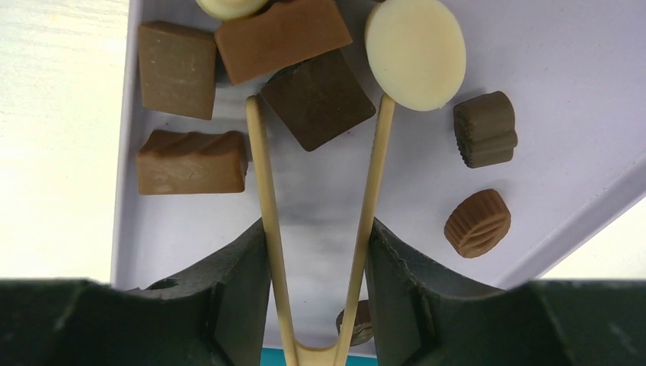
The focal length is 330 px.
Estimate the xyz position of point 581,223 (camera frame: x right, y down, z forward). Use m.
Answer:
(0.138, 0.020, 0.172)

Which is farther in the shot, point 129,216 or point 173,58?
point 129,216

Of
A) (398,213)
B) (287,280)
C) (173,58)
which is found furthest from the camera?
(287,280)

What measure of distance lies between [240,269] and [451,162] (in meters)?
0.101

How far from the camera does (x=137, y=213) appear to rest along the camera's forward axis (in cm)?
14.1

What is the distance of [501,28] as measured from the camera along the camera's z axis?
0.355 feet

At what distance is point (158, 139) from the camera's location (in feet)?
0.377

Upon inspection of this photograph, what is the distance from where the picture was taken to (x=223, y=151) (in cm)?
11.2

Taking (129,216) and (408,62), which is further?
(129,216)

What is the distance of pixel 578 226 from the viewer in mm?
174

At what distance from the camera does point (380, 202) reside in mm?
154

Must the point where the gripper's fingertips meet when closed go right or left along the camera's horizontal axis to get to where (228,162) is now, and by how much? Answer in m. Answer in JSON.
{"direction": "left", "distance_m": 0.030}

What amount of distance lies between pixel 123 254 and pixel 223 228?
4.7 cm

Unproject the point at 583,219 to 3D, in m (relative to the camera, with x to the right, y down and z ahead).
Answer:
(0.138, 0.018, 0.172)

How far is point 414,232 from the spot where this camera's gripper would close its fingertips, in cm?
5.5

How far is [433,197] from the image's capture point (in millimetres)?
156

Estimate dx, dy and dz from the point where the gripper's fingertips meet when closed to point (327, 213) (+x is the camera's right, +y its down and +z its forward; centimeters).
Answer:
(0.5, -0.3, 0.6)

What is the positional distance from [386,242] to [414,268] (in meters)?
0.023

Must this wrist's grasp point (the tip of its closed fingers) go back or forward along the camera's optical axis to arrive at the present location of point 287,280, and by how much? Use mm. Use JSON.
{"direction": "forward", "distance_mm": 36}

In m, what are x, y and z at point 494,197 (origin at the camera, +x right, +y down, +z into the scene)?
(0.081, 0.006, 0.153)

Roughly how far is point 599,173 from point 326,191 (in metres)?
0.131

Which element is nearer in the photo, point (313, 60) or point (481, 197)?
point (313, 60)

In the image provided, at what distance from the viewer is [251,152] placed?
128mm

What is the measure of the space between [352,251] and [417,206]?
0.042 meters

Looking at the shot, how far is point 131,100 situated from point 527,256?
0.699 feet

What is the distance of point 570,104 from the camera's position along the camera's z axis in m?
0.130

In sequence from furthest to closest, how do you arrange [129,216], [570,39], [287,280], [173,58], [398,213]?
1. [287,280]
2. [398,213]
3. [129,216]
4. [570,39]
5. [173,58]
